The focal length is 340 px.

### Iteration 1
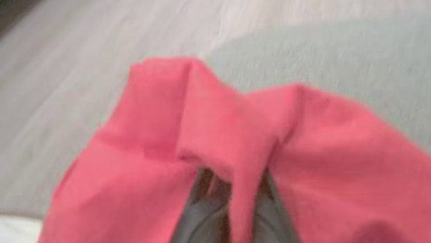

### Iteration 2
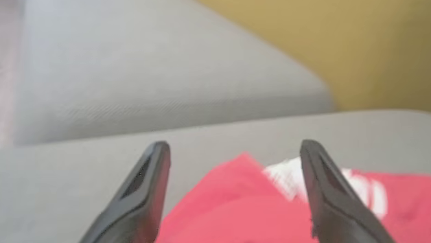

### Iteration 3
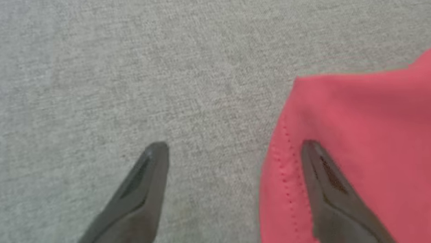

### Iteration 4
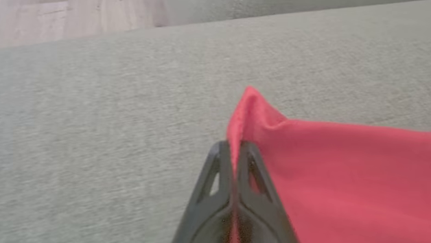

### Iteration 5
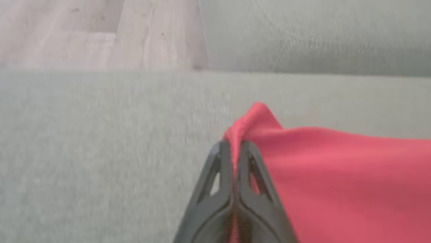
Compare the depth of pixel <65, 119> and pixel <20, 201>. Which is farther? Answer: It's pixel <65, 119>.
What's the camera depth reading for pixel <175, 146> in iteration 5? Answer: About 198 mm.
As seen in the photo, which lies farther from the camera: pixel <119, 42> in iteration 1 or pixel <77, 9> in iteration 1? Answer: Pixel <77, 9> in iteration 1 is the farther one.
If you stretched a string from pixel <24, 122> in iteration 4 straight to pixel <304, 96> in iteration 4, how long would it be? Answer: The distance is about 156 mm.
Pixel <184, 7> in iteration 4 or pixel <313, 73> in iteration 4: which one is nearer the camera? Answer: That's pixel <313, 73> in iteration 4.
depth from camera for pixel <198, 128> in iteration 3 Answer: Somewhere near 130 mm.
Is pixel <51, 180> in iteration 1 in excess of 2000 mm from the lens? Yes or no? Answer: No
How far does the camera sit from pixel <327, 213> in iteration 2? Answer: Depth: 80 mm.
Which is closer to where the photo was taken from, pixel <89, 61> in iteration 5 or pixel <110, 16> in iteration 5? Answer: Closer: pixel <89, 61> in iteration 5
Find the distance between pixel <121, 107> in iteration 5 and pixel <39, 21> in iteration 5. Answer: They're about 1007 mm apart.
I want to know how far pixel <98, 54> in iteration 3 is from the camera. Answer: Looks like 145 mm.
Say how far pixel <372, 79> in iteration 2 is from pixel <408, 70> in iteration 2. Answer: I get 72 mm.
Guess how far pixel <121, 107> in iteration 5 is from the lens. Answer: Maybe 222 mm.
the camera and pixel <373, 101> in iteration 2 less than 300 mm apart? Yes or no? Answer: No
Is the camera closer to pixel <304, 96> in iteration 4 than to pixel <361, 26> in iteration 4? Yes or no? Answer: Yes
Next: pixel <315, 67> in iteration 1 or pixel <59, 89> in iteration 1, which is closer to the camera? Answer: Pixel <315, 67> in iteration 1.
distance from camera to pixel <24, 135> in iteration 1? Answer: Pixel <24, 135> in iteration 1 sits about 963 mm away.
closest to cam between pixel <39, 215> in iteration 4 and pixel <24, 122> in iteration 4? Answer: Looks like pixel <39, 215> in iteration 4.
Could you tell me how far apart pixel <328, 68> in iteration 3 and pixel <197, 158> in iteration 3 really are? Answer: I'd say 74 mm.
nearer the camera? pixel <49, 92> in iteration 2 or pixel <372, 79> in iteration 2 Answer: That's pixel <49, 92> in iteration 2.
